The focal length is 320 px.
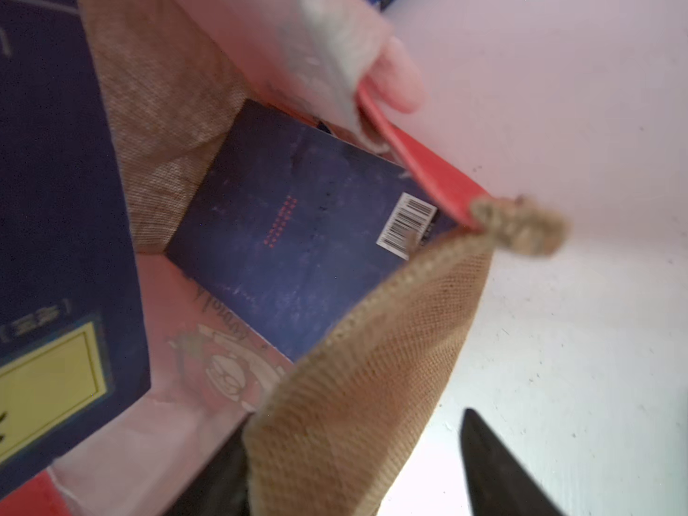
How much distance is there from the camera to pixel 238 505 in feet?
0.25

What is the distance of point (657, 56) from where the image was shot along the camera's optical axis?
0.24 m

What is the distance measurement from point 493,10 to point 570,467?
14.74 inches

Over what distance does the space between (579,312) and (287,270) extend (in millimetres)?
229

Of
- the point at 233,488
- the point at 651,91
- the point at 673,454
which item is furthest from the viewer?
the point at 651,91

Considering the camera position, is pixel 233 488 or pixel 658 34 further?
pixel 658 34

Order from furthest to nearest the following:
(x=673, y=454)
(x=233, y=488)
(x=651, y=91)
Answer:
(x=651, y=91)
(x=673, y=454)
(x=233, y=488)

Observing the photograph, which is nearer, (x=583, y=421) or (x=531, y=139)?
(x=583, y=421)

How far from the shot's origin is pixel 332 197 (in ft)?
0.74

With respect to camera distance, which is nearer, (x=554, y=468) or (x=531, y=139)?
(x=554, y=468)

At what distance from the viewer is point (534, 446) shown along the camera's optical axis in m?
0.24

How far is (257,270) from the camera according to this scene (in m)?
0.23

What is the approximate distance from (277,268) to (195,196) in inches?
4.27

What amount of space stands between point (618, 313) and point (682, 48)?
214 millimetres

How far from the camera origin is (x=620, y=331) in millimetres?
229

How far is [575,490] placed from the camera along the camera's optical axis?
228 millimetres

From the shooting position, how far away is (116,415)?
159 millimetres

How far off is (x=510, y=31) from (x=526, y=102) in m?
0.07

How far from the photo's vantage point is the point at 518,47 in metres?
0.28

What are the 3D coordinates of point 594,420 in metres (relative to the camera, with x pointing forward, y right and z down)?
(0.229, 0.190, 0.114)

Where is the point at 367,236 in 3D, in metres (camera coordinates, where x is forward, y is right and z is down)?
(0.208, 0.016, -0.014)

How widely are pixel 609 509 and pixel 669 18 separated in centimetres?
37.0

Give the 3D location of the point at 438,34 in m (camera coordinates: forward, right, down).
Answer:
(0.299, 0.094, -0.207)
